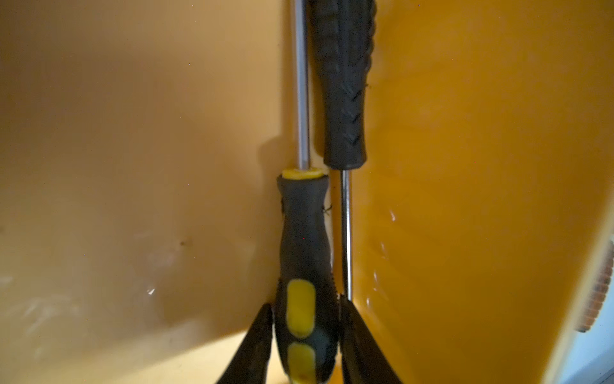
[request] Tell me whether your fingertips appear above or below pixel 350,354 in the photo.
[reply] above
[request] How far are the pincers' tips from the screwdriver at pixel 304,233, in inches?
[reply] approximately 1.7 inches
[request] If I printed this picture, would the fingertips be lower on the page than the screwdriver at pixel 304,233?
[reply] yes
